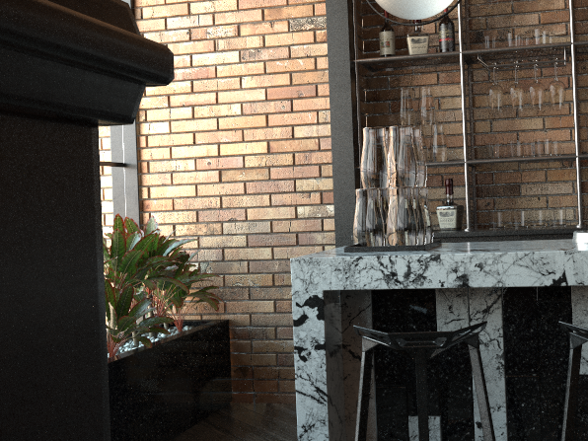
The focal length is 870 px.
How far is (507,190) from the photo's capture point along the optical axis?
4783mm

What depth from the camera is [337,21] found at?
4.62m

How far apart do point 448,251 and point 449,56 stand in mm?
2199

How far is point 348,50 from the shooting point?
4607 mm

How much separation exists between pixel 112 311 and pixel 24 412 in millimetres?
3483

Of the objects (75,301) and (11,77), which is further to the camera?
(75,301)

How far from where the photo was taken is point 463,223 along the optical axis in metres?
4.86

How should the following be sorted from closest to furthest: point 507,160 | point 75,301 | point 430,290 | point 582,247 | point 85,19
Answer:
point 85,19 < point 75,301 < point 582,247 < point 430,290 < point 507,160

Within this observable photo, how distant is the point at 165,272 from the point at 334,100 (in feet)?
4.18

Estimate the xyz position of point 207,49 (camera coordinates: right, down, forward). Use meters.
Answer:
(-0.47, -0.94, 4.86)

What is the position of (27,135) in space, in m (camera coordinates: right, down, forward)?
(-0.11, -0.03, 0.36)

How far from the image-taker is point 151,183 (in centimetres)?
498

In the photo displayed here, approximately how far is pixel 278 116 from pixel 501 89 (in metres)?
1.20

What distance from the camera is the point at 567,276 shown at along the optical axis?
8.06 ft

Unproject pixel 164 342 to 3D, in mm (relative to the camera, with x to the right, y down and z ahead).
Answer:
(-592, 561, 4083)

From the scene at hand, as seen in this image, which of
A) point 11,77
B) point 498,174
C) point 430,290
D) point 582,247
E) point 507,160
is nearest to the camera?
point 11,77

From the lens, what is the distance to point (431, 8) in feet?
9.36

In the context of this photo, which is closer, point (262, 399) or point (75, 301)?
point (75, 301)

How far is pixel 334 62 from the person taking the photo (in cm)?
463

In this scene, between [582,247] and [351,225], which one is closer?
[582,247]

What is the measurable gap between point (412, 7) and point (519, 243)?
888 mm

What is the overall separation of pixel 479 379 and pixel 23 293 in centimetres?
218

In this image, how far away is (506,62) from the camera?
4759 millimetres
